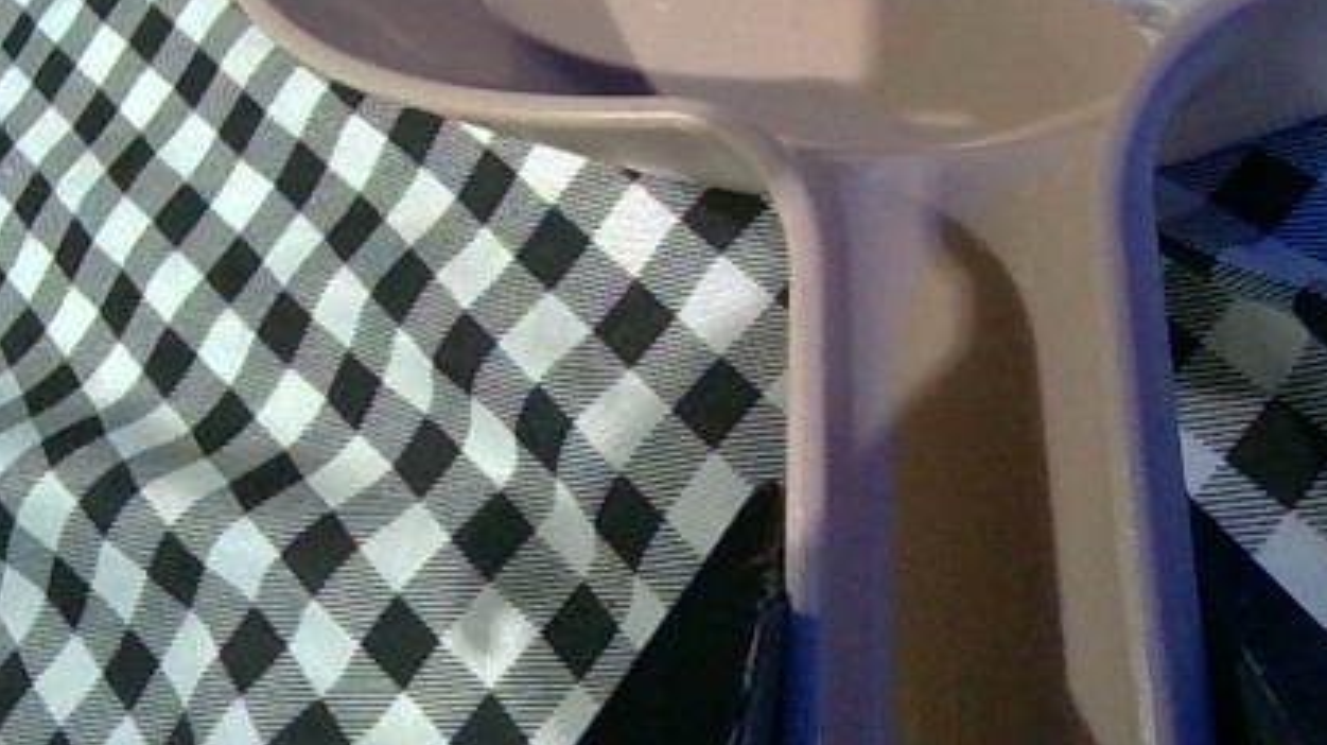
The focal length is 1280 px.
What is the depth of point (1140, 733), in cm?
7.8
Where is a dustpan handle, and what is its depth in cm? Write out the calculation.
Pixel: (997, 695)
Edges: (790, 566), (1188, 566)
Span in pixels = 1188 - 790 = 398 px
Actual span ≈ 2.6 cm
Distance from the camera = focal length × actual span / span in pixels = 1280 × 2.6 / 398 = 8.4 cm
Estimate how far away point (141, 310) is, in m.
0.242
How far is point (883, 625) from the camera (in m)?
0.091
